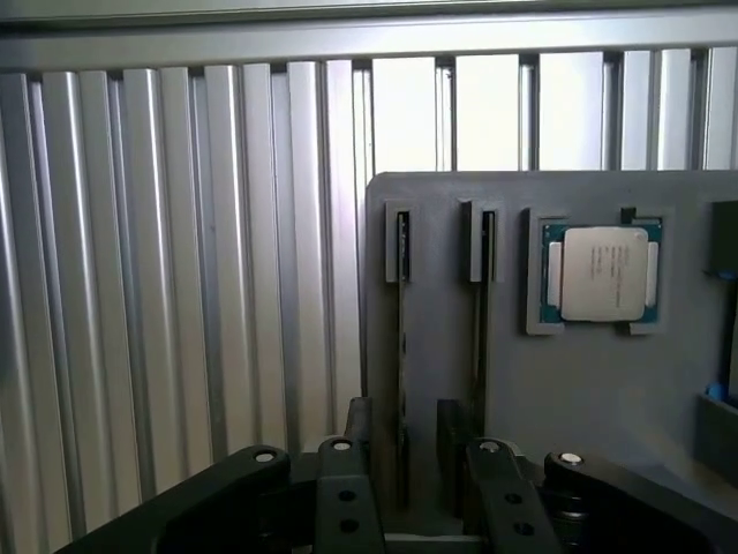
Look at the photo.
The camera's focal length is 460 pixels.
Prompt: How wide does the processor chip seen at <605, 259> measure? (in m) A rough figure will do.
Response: It's about 0.04 meters across.

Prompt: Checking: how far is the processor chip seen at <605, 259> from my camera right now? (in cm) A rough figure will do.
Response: Depth: 20 centimeters.

